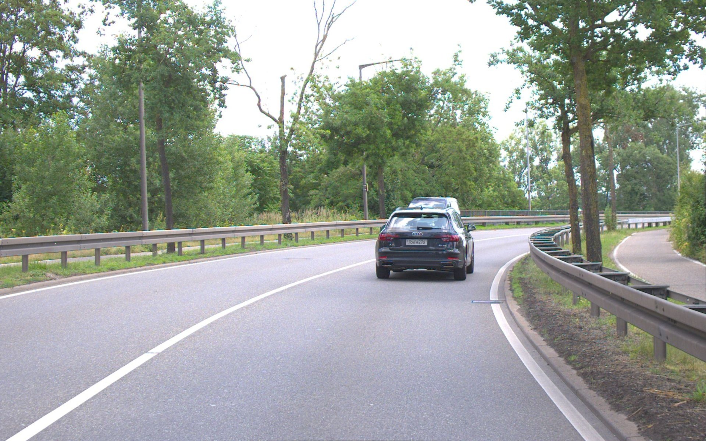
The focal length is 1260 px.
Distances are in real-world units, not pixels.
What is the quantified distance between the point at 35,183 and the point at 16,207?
5.40 metres

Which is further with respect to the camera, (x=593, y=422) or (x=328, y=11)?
(x=328, y=11)

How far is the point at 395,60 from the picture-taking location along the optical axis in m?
57.6

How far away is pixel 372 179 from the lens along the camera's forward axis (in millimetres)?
68297

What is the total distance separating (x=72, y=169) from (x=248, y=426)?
35552 millimetres

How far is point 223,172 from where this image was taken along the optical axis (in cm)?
4728

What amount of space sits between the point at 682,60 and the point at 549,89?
10.9 m

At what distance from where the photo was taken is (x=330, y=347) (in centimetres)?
1300

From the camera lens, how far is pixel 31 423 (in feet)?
27.4

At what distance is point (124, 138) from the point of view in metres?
45.8

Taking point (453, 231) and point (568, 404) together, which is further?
point (453, 231)

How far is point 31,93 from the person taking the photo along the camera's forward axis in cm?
6236

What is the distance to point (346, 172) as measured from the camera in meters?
69.2

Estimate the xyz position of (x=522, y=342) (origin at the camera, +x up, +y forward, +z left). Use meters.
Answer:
(-1.36, 13.64, -1.86)

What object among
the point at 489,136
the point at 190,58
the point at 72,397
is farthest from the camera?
the point at 489,136

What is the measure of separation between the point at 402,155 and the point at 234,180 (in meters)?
9.55

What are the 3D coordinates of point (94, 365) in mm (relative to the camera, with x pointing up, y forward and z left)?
(-1337, 11351, 2308)

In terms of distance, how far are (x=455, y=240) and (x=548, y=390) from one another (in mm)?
13292

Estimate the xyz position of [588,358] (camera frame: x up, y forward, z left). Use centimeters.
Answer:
(-126, 1121, -212)

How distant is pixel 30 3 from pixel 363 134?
18175mm

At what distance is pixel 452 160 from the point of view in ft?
236

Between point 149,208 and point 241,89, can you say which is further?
point 149,208

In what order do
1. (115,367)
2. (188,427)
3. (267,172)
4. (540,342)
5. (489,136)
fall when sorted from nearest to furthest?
(188,427) < (115,367) < (540,342) < (267,172) < (489,136)
